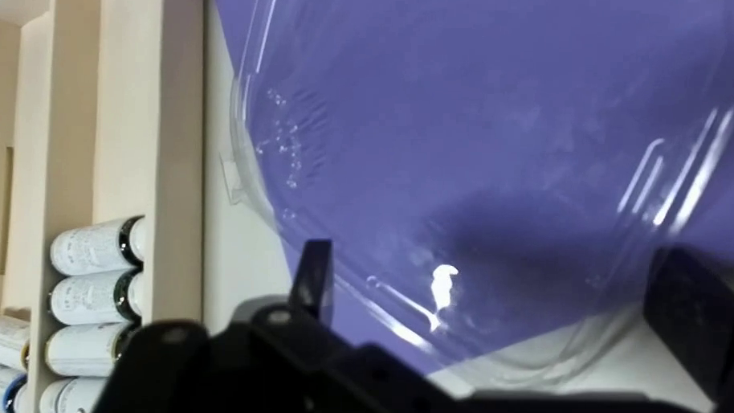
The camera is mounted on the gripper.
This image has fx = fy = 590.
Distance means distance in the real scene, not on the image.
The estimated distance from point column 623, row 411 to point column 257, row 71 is 8 in.
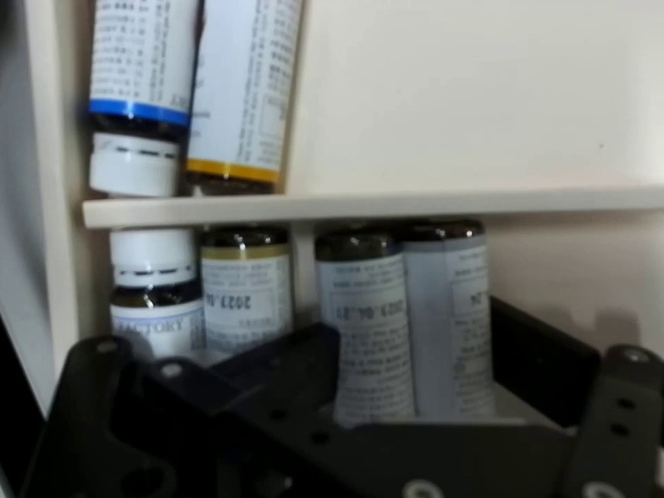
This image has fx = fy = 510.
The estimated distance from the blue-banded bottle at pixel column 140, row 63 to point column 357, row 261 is 3 in.
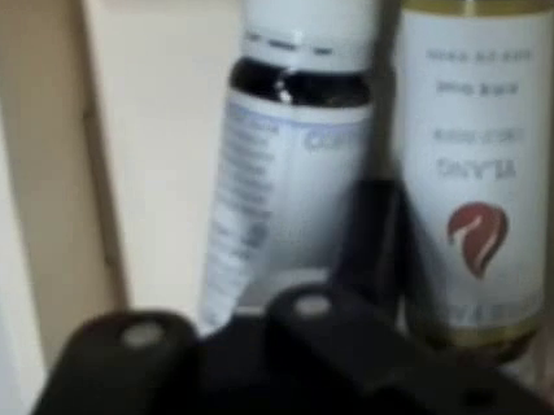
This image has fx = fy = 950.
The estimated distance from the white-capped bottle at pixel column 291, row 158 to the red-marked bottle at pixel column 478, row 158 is 1 in.
